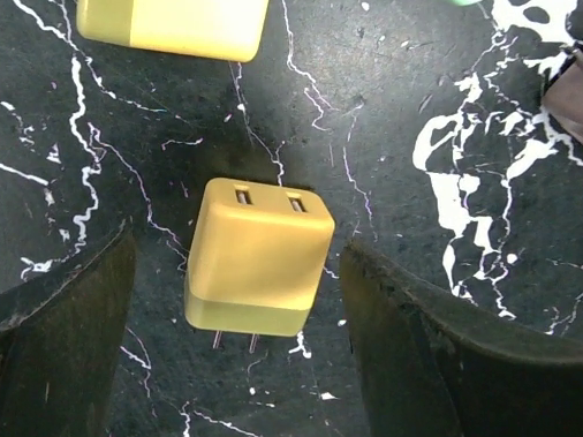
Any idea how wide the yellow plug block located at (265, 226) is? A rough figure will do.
4 cm
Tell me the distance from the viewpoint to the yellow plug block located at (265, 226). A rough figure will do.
15 cm
